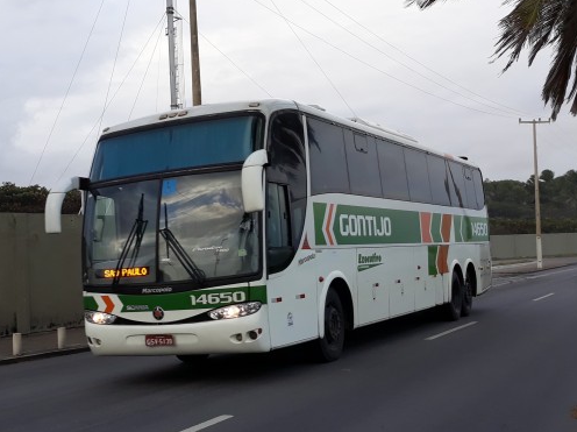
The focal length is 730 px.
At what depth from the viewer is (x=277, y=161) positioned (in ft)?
32.3

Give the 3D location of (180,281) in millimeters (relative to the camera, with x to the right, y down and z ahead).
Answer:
(-1346, 814, 9095)

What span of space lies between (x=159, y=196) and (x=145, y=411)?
9.25 ft

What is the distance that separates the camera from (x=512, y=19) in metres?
10.4

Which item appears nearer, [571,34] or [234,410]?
[234,410]

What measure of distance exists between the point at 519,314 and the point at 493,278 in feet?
64.8

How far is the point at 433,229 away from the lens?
16.0 m

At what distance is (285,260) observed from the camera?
31.8ft

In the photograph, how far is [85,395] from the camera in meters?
9.21

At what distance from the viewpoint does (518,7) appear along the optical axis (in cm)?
998

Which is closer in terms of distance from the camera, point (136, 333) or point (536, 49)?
point (136, 333)

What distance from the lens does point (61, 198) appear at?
986cm

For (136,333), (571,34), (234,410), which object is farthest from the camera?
(571,34)

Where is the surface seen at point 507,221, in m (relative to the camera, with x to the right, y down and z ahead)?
(21.83, 0.59, 74.01)

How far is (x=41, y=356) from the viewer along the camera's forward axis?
13.5 meters

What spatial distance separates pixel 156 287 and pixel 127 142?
86.9 inches

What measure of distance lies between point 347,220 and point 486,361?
3.00m

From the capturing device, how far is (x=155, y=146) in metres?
9.87

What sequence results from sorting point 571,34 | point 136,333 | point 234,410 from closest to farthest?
point 234,410
point 136,333
point 571,34

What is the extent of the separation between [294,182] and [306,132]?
926mm

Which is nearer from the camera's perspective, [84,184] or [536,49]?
[84,184]

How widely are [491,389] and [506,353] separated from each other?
3018 mm

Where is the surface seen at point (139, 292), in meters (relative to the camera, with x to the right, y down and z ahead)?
(-1.91, 0.98, 9.26)
